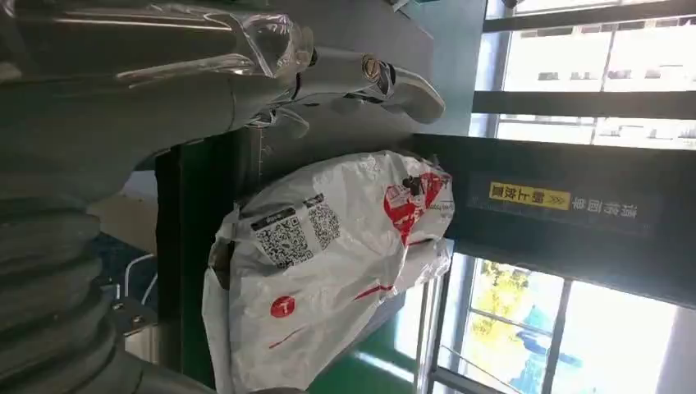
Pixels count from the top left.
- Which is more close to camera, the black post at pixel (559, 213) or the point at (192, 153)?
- In the comparison between the black post at pixel (559, 213) and the point at (192, 153), the closer to the camera is the point at (192, 153).
